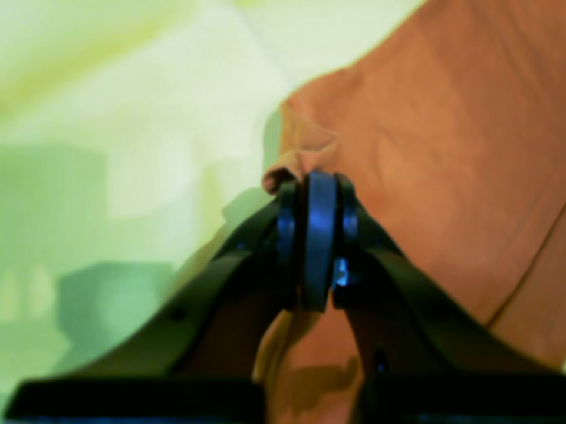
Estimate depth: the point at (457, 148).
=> It's 226 mm away.
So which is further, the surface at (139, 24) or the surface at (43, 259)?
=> The surface at (139, 24), it's more distant.
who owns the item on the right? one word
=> Unknown
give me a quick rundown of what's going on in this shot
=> A black two-fingered gripper is at a fold of rusty brown cloth, which spreads over the right side of the frame. The image is blurry, and the cloth lies on a greenish surface with soft shadows.
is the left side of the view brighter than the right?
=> Yes, it's brighter.
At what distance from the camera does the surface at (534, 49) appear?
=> Approximately 281 mm.
